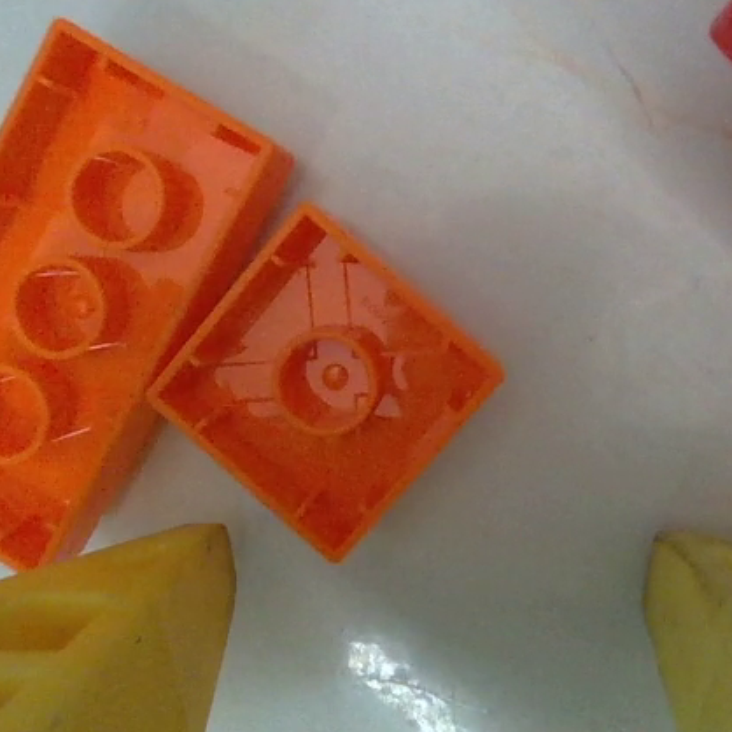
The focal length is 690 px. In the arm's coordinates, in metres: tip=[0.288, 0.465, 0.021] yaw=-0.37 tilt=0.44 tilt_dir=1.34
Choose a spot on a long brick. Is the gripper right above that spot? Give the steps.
Long brick: at (62, 288)
Going straight down, the gripper lands at: (445, 552)
Error right in the picture ~ -0.050 m
Error up in the picture ~ 0.037 m
Picture right, in the arm's axes = (cos(yaw), sin(yaw)) = (cos(-0.37), sin(-0.37)) = (0.932, -0.362)
Picture up, in the arm's axes = (-sin(yaw), cos(yaw)) = (0.362, 0.932)
Move = error right * picture right + error up * picture up = -0.050 * (0.932, -0.362) + 0.037 * (0.362, 0.932) = (-0.033, 0.053) m
New position = tip + move = (0.288, 0.465) + (-0.033, 0.053) = (0.255, 0.518) m
Distance to move = sqrt((-0.033)**2 + 0.053**2) = 0.062 m
Lined up (within 0.02 m)? 0.062 >= 0.02, so no
